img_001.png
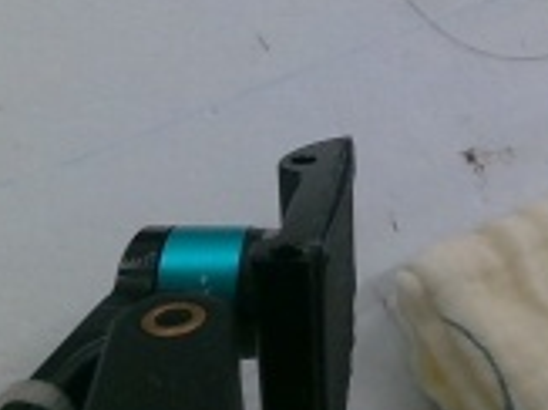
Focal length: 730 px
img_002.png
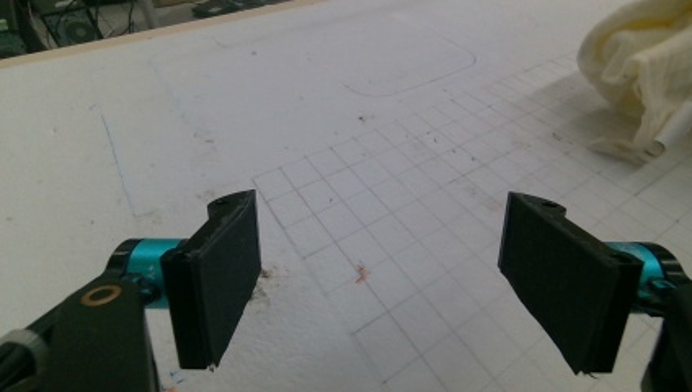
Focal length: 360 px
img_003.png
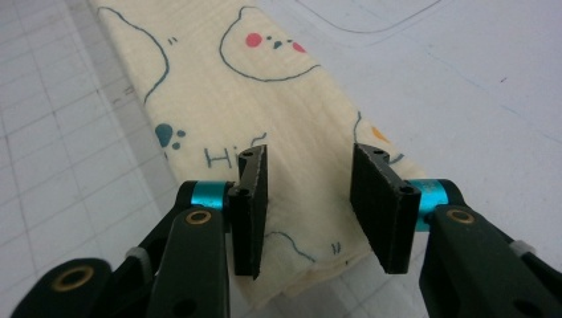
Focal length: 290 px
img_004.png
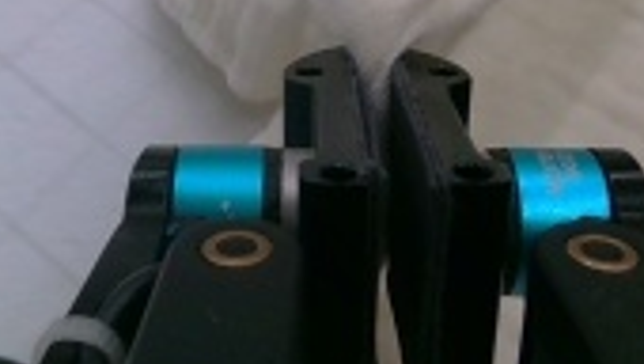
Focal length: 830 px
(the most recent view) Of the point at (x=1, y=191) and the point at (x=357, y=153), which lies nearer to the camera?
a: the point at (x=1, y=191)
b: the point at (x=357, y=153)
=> b
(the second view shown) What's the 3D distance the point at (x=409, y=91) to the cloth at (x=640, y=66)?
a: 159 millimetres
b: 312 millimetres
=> a
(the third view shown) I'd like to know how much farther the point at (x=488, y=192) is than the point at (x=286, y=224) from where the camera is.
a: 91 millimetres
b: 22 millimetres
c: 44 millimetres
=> b
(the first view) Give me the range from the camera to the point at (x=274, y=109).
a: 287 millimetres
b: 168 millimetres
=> b
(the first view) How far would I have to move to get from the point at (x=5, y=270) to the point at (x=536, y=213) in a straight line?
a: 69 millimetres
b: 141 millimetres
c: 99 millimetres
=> c
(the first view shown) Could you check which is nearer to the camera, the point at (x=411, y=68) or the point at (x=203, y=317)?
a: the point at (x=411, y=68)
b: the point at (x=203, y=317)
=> b
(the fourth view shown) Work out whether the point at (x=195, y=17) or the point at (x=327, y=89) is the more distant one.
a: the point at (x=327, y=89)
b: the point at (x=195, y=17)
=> b
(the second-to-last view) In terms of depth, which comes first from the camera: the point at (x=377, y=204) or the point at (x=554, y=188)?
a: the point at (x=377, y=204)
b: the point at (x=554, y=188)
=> a
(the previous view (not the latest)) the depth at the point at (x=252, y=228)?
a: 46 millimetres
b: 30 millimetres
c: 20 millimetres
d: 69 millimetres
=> d
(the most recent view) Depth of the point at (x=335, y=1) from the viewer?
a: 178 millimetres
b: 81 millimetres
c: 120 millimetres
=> c
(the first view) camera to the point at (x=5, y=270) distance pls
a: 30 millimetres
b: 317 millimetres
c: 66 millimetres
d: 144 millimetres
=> d
